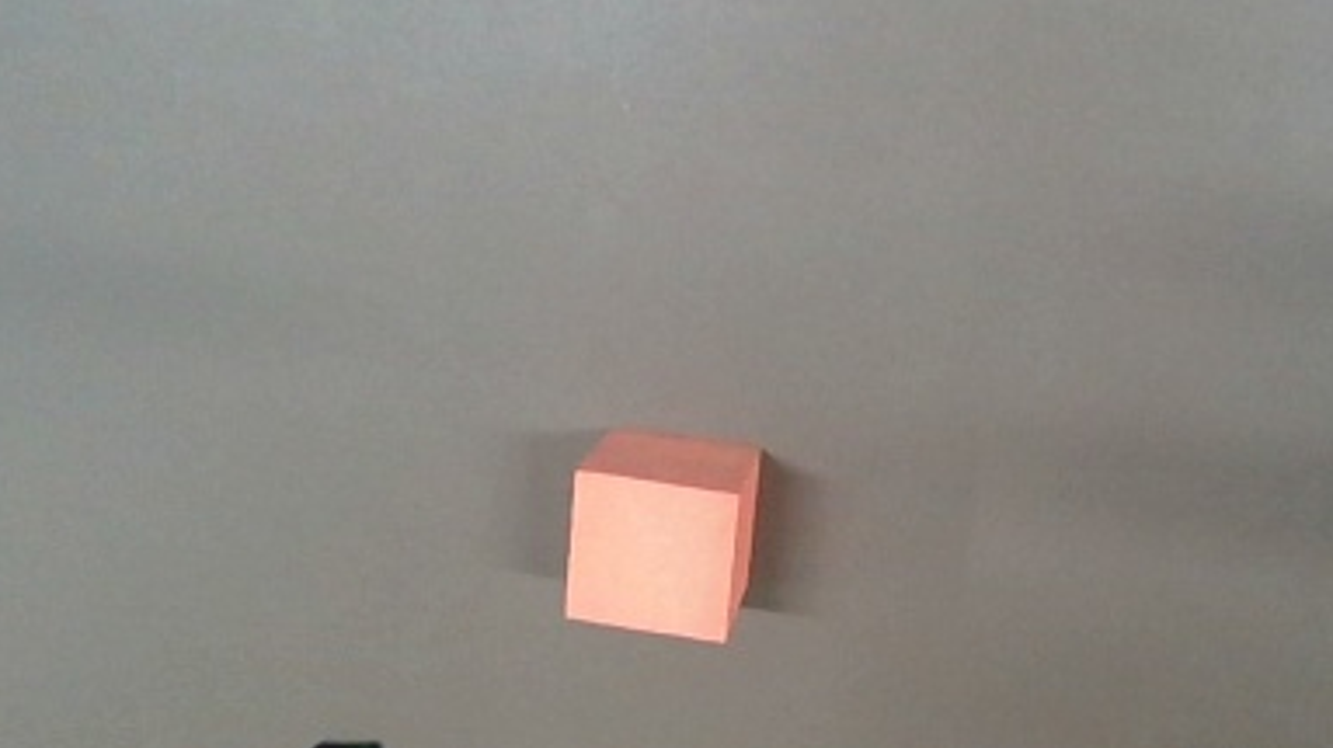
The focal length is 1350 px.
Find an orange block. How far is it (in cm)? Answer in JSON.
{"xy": [663, 506], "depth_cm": 50.0}
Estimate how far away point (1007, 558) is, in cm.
55.9
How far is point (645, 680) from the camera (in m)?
0.58
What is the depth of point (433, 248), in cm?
54.6
